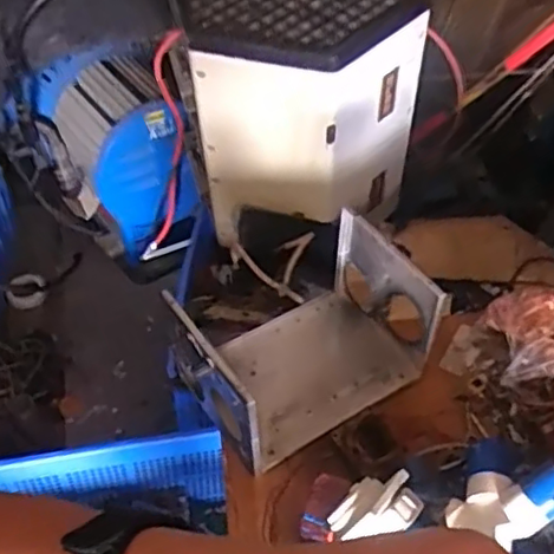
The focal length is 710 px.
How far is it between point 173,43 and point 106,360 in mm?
921

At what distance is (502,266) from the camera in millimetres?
1604

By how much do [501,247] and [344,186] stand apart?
396mm

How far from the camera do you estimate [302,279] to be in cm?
158.6

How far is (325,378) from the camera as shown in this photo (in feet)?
3.433

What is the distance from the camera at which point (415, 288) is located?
999mm

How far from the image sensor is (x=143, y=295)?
2.104 meters

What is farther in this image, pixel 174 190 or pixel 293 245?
pixel 174 190

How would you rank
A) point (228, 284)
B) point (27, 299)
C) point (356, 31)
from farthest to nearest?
point (27, 299)
point (228, 284)
point (356, 31)

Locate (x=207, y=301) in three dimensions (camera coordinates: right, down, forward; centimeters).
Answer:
(-15.2, 5.7, 156.8)

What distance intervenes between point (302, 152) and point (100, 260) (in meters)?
0.884

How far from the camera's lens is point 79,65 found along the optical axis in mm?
1888

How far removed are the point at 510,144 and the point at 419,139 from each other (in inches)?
20.43

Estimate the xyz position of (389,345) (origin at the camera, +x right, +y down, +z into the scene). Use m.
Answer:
(0.168, 0.104, 1.058)

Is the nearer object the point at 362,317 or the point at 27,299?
the point at 362,317

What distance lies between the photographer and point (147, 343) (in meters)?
2.005

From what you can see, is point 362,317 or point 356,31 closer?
point 362,317

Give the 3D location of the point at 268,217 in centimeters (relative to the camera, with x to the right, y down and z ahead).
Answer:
(-1.8, -13.0, 163.5)

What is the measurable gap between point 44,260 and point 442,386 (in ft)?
4.656

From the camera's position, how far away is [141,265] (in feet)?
6.926

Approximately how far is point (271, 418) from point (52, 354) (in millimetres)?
1099

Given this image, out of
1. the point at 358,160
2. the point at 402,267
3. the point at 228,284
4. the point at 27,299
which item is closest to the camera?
the point at 402,267

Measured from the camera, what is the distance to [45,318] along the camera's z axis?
2.049 m
